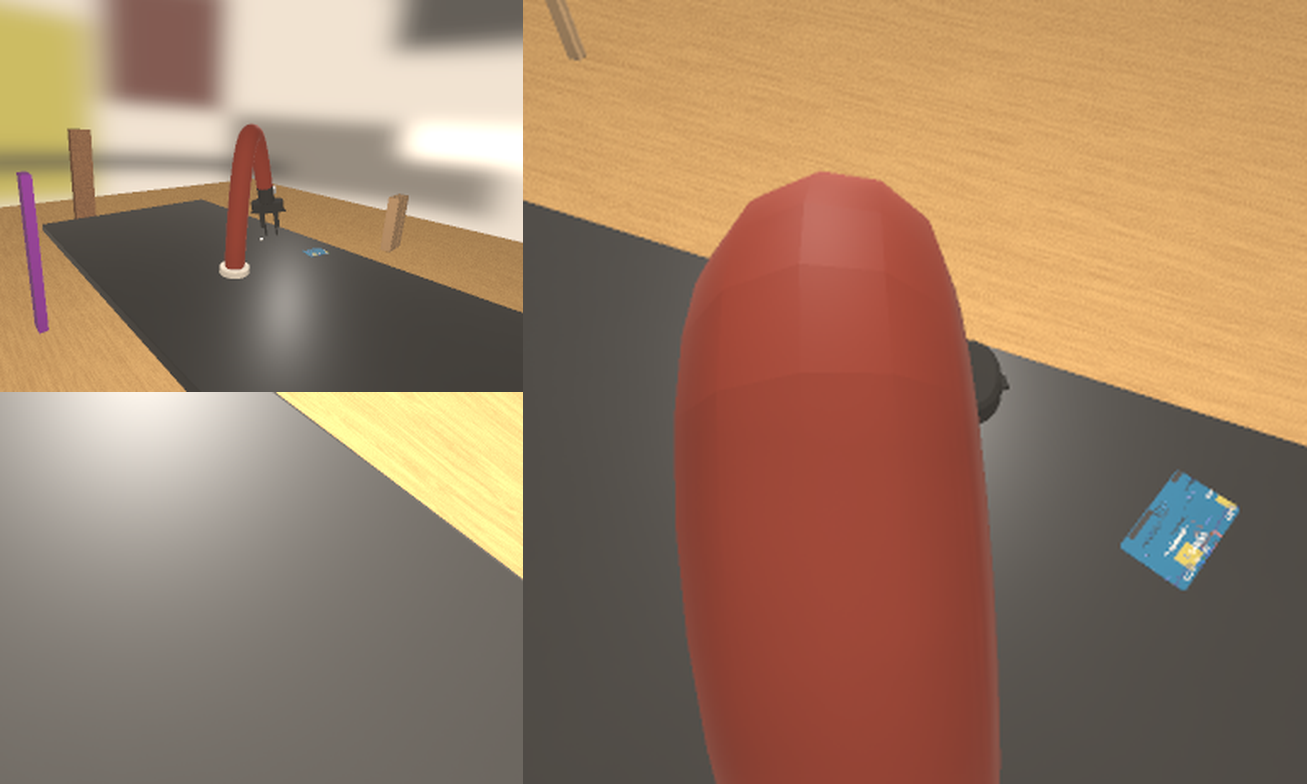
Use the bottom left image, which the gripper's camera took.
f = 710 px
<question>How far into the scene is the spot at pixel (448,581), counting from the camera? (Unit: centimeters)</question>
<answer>20.0cm</answer>
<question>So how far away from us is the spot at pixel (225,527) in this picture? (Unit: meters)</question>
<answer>0.187m</answer>
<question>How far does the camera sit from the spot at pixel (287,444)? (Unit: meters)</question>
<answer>0.197m</answer>
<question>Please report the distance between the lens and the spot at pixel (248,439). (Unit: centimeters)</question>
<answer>19.5cm</answer>
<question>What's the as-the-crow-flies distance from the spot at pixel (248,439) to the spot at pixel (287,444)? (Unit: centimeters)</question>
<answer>1.1cm</answer>
